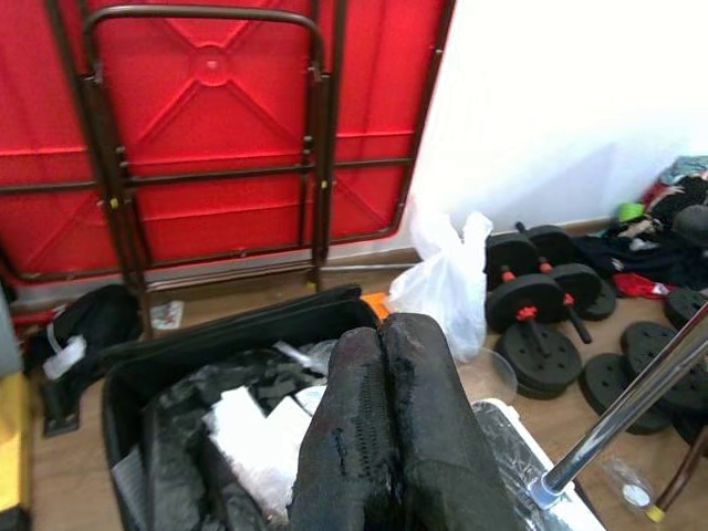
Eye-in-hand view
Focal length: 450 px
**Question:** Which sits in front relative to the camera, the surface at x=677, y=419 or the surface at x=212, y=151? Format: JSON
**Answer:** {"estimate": "surface at x=212, y=151"}

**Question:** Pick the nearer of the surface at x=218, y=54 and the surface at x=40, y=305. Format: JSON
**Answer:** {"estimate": "surface at x=218, y=54"}

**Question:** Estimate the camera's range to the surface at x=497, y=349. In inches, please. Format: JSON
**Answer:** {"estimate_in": 46.2}

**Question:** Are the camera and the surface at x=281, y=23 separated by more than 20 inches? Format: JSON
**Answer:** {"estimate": true}

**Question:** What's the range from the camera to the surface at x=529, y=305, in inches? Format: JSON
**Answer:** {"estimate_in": 46.2}

